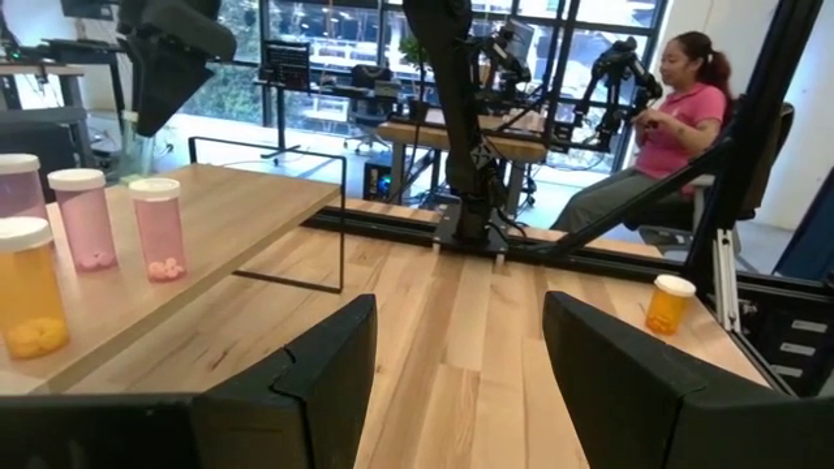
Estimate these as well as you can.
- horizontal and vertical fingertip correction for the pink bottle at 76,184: Left: 218 mm, then up: 0 mm.
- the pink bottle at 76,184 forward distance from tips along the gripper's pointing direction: 149 mm.
